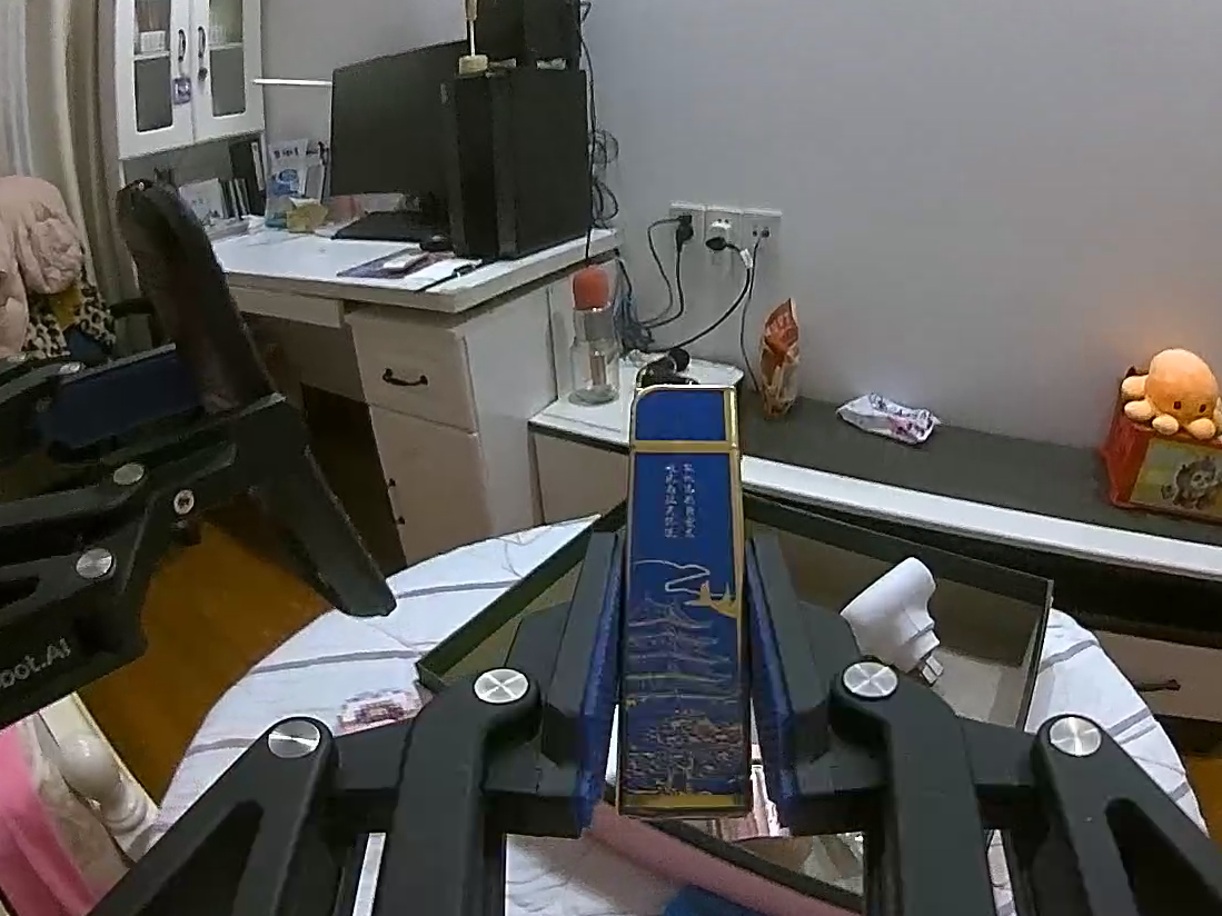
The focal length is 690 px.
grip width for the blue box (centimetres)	1.7
